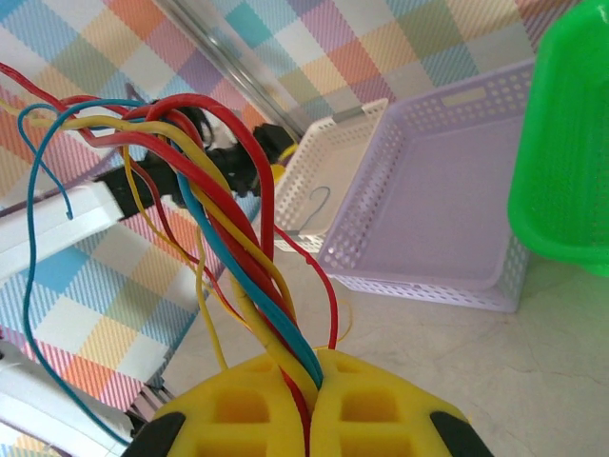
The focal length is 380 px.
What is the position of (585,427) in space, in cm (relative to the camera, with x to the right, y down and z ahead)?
(23.6, 16.3, 30.6)

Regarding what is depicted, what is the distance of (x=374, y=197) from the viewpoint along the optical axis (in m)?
0.612

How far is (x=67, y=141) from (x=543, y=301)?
809mm

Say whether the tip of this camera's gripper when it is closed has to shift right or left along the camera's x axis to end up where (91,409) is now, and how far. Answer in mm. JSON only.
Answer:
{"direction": "left", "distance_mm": 253}

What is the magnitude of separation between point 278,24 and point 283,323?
0.825 m

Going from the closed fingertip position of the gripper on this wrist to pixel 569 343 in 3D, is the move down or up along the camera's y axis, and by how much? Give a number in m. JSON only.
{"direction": "down", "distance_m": 0.071}

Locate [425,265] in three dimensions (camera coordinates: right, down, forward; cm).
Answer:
(16.9, 4.7, 50.3)

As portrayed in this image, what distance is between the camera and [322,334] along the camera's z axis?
557mm

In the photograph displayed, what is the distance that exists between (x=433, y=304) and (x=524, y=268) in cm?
11.1

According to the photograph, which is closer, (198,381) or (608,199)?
(608,199)

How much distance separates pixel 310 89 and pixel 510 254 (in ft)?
2.161

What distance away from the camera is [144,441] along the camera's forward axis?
0.189ft

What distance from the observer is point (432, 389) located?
1.330 ft

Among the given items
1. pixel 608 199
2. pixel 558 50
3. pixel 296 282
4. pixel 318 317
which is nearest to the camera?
pixel 608 199

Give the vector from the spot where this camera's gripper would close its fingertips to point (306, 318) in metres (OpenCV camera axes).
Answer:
(0.009, 0.106, 0.505)

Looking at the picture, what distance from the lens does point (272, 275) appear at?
76mm

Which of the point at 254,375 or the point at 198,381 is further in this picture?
the point at 198,381

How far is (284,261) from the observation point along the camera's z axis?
2.405ft

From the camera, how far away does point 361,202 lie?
0.590 meters

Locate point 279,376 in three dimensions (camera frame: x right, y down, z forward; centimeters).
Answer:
(-0.4, 3.0, 7.6)

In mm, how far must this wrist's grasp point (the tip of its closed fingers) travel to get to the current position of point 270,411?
29

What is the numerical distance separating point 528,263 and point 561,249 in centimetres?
11.7

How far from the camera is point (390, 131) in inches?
25.41

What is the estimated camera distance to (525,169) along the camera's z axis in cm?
37.3

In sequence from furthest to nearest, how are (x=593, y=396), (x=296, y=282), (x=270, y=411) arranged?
(x=296, y=282) → (x=593, y=396) → (x=270, y=411)

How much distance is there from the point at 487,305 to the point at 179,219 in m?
0.671
